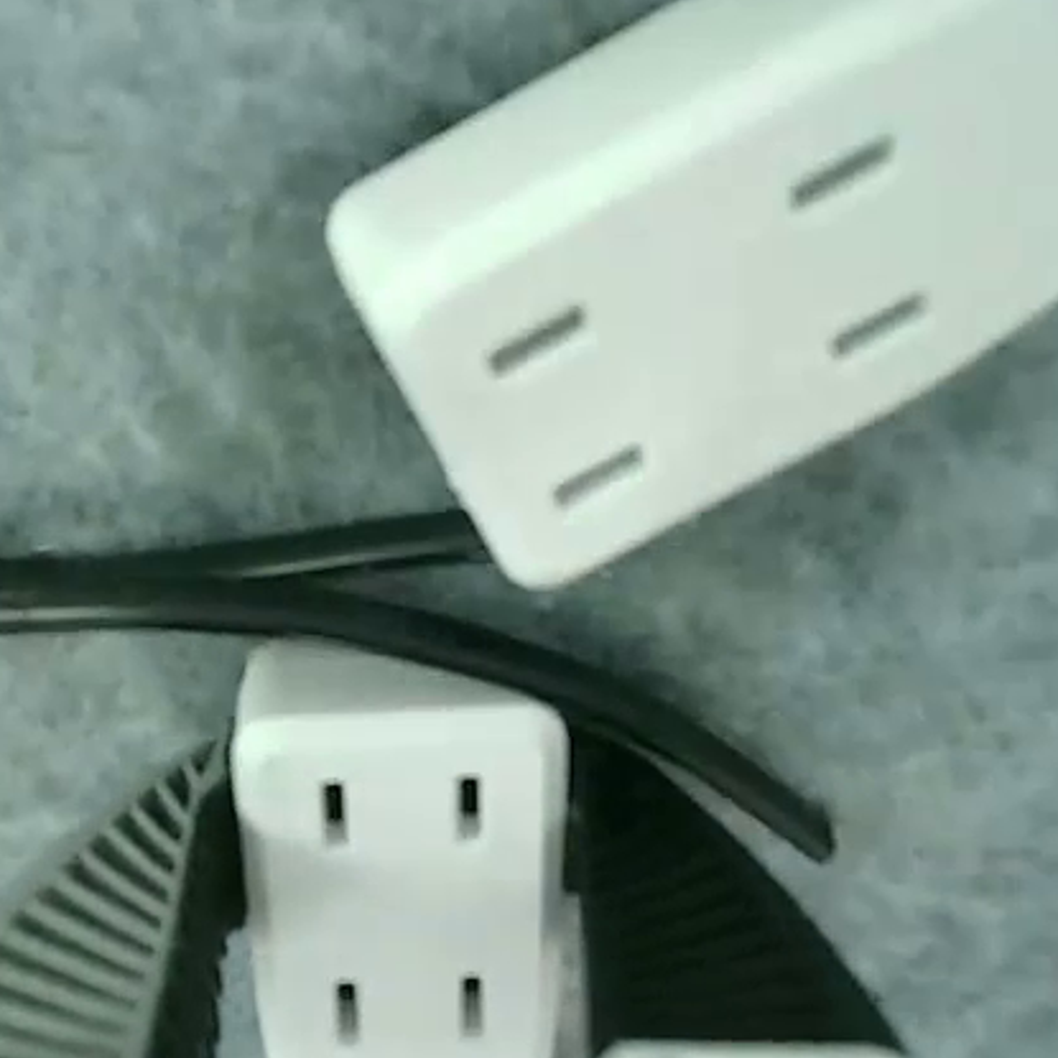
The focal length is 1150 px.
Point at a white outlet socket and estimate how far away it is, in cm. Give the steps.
Location: (401, 939)
Edges: (249, 888), (562, 903)
Span in the image = √((562 − 249)² + (903 − 888)²) = 313 px
Actual span ≈ 3.0 cm
Depth = focal length × actual span ÷ span in the image = 1150 × 3.0 ÷ 313 = 11.0 cm
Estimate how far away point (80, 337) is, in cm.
10.3
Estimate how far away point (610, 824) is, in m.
0.105
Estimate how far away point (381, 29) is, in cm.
8.8
